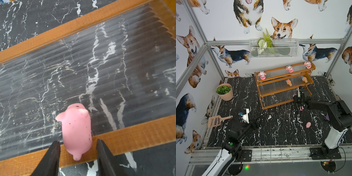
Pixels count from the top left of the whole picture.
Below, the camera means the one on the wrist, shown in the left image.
farther from camera (the point at (66, 168) vs the point at (156, 47)): point at (156, 47)
depth difference (the point at (36, 105) farther than the point at (148, 162)) (mm): 32
the point at (100, 79) depth estimate (mm): 146
depth to the point at (165, 22) (mm): 158
the point at (30, 97) depth value (mm): 151
